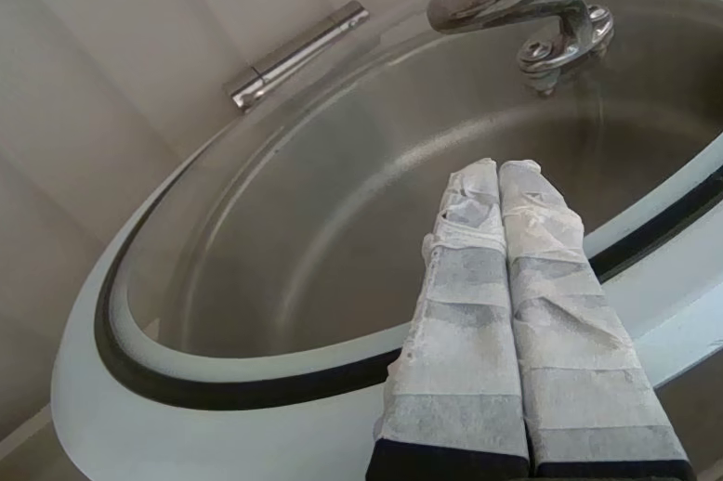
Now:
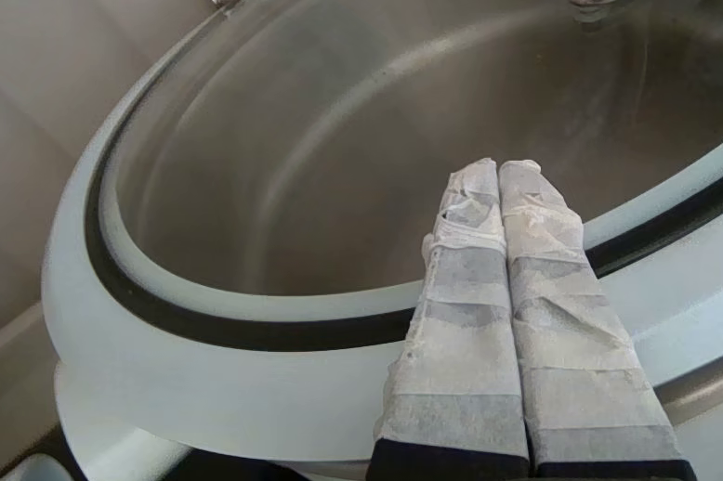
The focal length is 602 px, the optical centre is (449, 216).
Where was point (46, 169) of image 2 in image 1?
[84, 262]
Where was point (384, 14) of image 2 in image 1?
[397, 117]
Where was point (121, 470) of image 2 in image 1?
out of view
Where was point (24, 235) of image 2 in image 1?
[61, 322]
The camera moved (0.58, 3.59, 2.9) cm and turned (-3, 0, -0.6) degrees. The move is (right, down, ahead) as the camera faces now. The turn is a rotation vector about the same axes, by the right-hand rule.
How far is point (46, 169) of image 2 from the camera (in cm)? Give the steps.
In image 1: (84, 262)
Lens distortion: small
Corrected for the turn = (84, 262) rotated by (3, 0, 0.6) degrees = (85, 227)
Disparity in y = 227 − 169 = 58 px
Pixels from centre = 227 − 216 = 11 px
Depth = (focal length × move down − pixels from centre × move ahead) ÷ disparity = (602 × 3.59 − 11 × 2.9) ÷ 58 = (2161.18 − 31.9) ÷ 58 = 2129.28 ÷ 58 = 36.7 cm
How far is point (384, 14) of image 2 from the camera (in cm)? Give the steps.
In image 1: (397, 117)
Lens distortion: small
Corrected for the turn = (397, 117) rotated by (3, 0, 0.6) degrees = (398, 84)
Disparity in y = 84 − 14 = 70 px
Pixels from centre = 84 − 216 = -132 px
Depth = (focal length × move down − pixels from centre × move ahead) ÷ disparity = (602 × 3.59 − (-132) × 2.9) ÷ 70 = (2161.18 − (-382.8)) ÷ 70 = 2543.98 ÷ 70 = 36.3 cm
